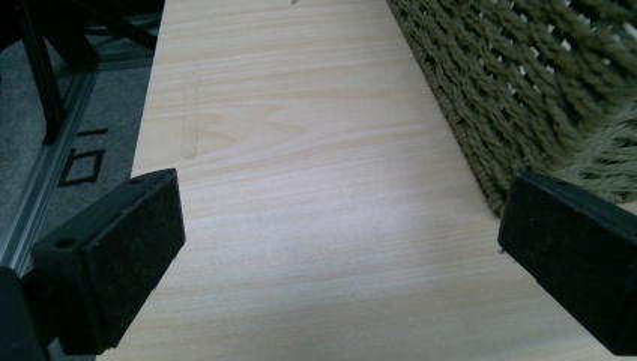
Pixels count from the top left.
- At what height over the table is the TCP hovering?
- 0.053 m
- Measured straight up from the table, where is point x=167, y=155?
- 0.000 m
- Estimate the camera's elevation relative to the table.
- 0.149 m
